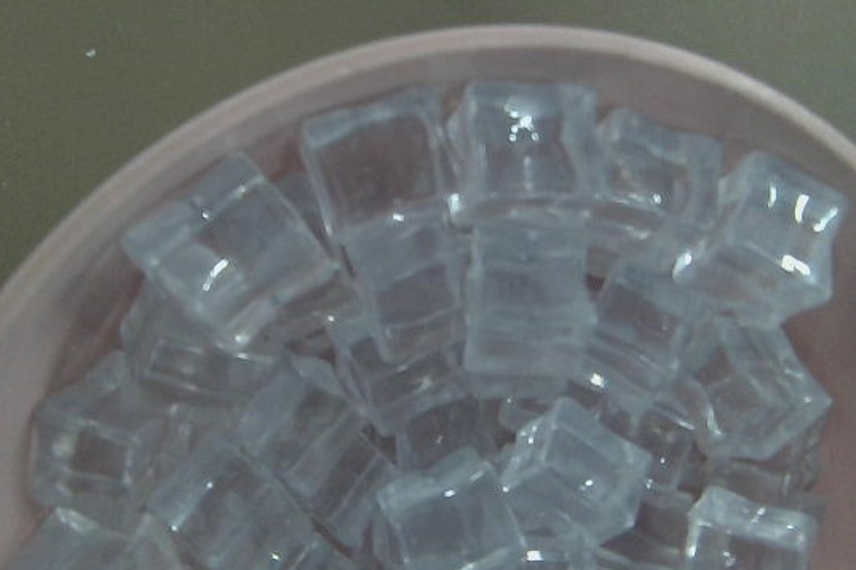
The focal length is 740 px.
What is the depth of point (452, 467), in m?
0.158
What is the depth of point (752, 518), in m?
0.167
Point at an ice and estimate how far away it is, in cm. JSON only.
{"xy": [762, 264], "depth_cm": 14.1}
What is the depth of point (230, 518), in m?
0.148
